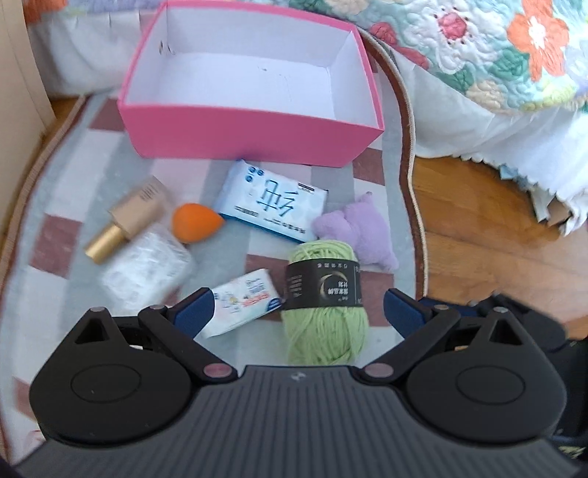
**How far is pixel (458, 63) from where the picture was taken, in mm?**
285 mm

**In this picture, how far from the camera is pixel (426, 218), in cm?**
41 cm

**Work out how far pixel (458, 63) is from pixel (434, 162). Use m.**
0.22 m

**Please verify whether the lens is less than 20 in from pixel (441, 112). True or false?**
true

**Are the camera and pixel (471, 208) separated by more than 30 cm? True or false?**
true

